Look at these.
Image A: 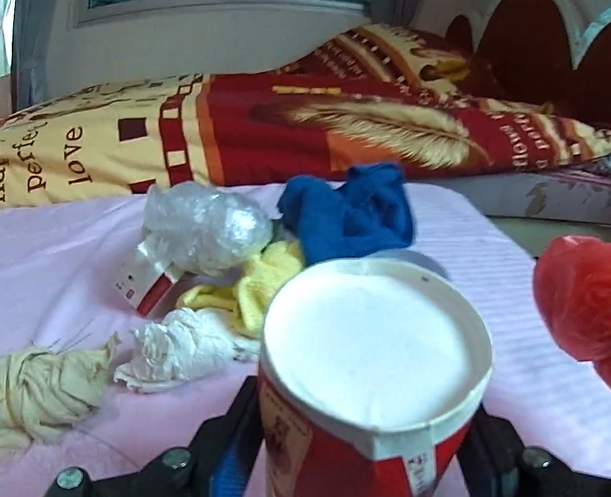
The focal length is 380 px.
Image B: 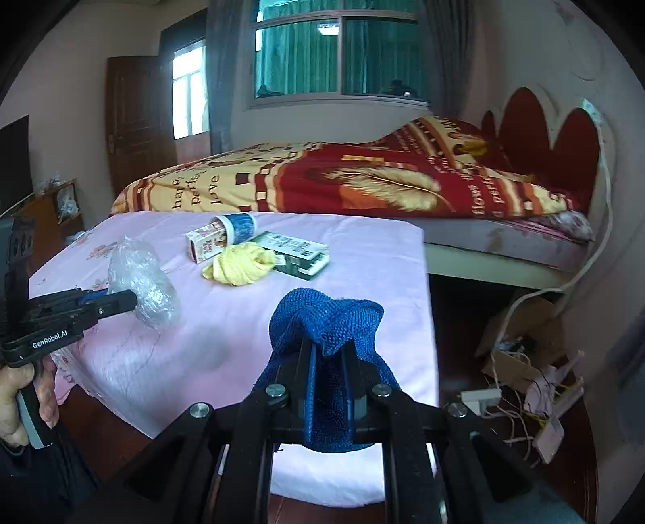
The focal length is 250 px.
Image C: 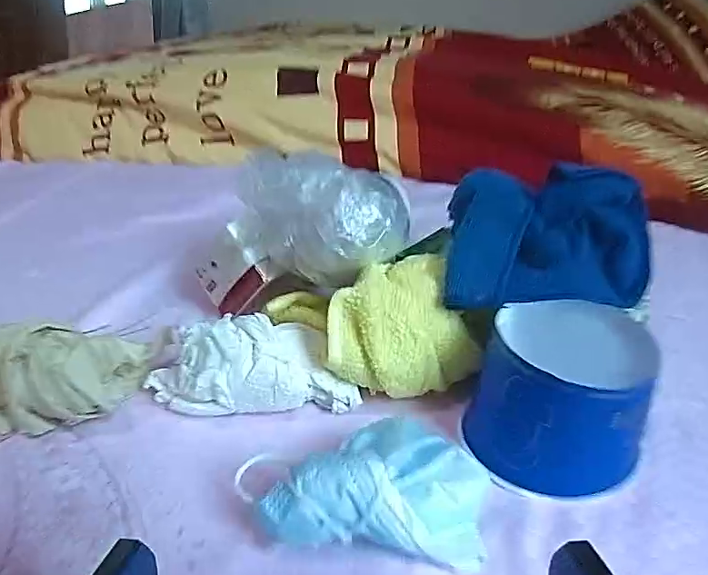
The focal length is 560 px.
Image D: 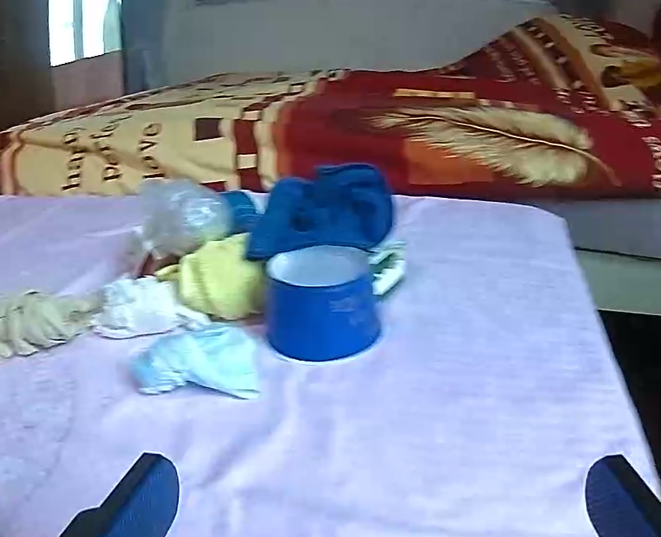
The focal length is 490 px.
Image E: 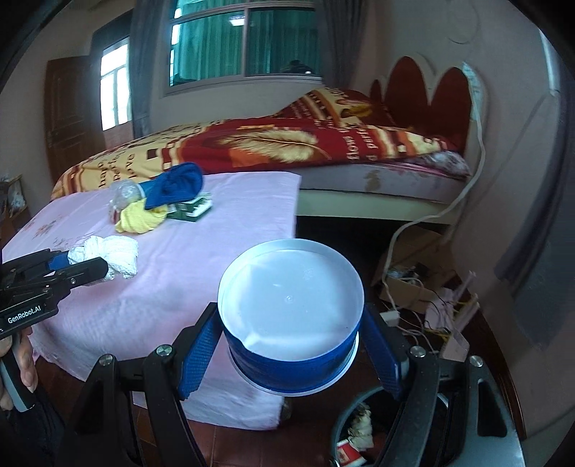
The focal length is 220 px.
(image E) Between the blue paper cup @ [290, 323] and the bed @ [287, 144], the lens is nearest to the blue paper cup.
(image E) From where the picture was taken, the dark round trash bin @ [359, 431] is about 0.351 m away.
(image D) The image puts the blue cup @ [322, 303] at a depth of 0.292 m.
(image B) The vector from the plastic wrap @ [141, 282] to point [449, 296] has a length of 1.101 m.
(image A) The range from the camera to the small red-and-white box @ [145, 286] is 0.250 m.
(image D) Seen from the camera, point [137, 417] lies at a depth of 0.263 m.
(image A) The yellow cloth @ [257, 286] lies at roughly 0.220 m from the camera.
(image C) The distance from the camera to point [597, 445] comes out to 0.182 m.
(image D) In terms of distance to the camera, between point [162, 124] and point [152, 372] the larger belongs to point [162, 124].
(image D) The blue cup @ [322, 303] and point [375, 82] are 0.892 m apart.
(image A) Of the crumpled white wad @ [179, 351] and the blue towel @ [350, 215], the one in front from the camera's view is the crumpled white wad.
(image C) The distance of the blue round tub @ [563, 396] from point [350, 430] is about 0.093 m.
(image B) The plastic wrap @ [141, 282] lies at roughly 0.169 m from the camera.
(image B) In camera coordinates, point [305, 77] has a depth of 1.601 m.
